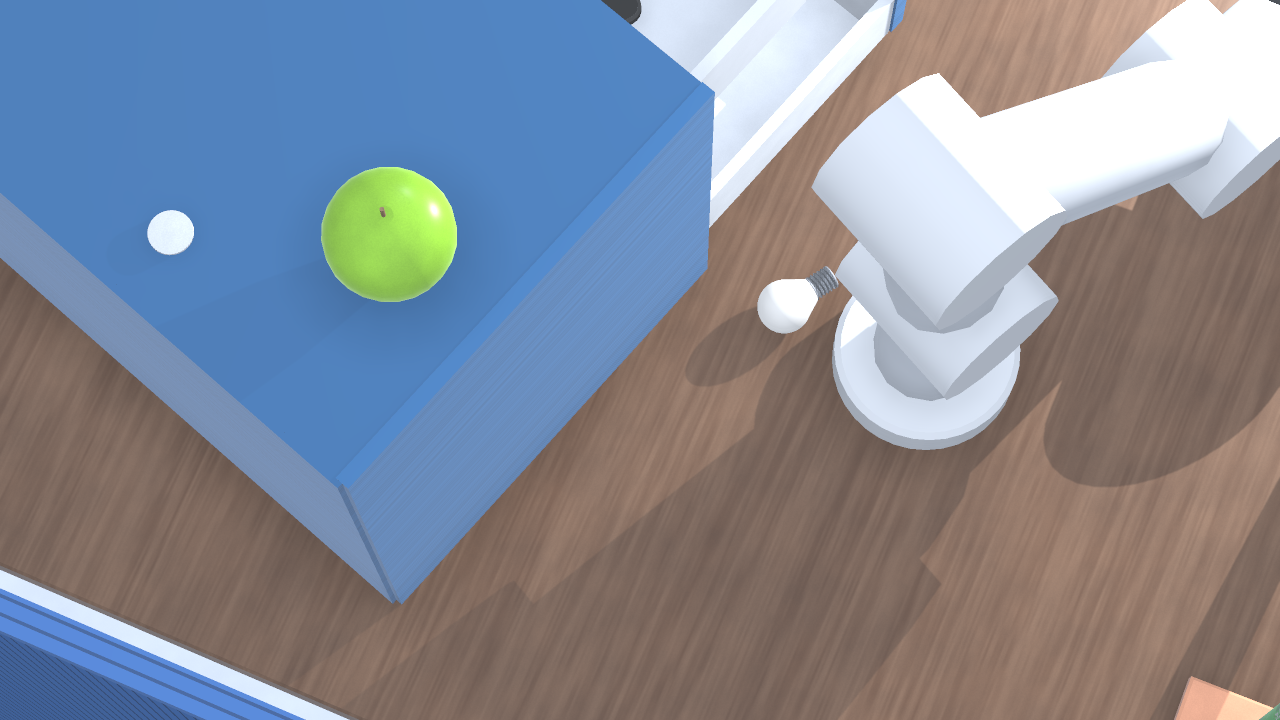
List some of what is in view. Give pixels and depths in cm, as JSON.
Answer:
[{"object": "coin", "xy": [170, 232], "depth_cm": 164.2}]

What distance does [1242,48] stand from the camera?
70.21 inches

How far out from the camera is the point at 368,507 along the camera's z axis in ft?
5.48

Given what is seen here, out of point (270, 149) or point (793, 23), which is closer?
point (270, 149)

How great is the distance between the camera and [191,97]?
1666 mm

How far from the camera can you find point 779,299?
6.373 ft

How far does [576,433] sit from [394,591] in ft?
0.54

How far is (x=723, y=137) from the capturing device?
1997mm

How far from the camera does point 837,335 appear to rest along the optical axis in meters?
1.94

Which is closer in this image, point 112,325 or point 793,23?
point 112,325

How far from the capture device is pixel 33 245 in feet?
5.76

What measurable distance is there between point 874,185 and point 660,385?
1.467 feet

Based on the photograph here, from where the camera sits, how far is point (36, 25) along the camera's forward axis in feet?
5.51

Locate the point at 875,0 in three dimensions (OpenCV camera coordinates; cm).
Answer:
(15.6, -23.8, 196.7)

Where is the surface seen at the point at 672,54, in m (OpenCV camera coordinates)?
(0.019, -0.180, 1.753)

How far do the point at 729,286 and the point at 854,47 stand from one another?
0.586ft

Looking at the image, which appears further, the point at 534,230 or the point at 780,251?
the point at 780,251

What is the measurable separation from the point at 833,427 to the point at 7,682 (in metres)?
0.56
